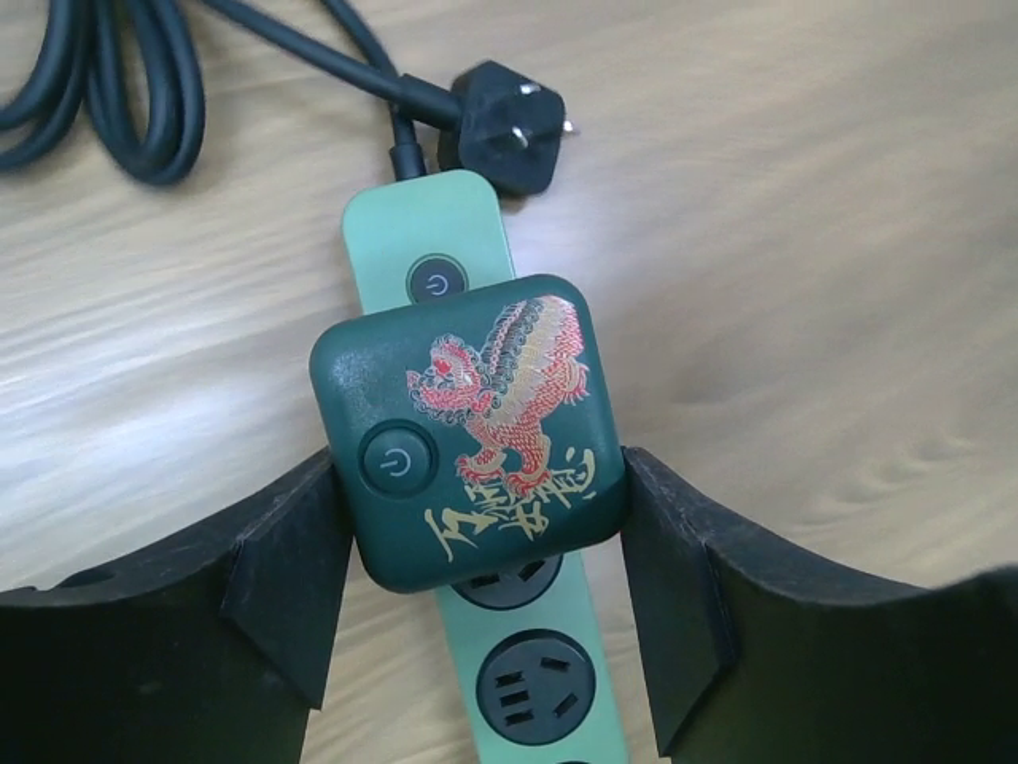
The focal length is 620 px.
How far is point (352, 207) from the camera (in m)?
0.171
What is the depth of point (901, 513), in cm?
25.4
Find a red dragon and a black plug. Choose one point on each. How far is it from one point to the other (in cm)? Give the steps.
Red dragon: at (500, 390), depth ≈ 11.8 cm
Black plug: at (503, 126), depth ≈ 18.2 cm
Difference across the image ≈ 7.7 cm
Depth difference = 18.2 - 11.8 = 6.4 cm
Total distance = √(difference across the image² + depth difference²) = √(7.7² + 6.4²) = 10.0 cm
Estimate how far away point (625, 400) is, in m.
0.225
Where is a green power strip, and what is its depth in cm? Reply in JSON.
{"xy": [425, 237], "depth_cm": 17.4}
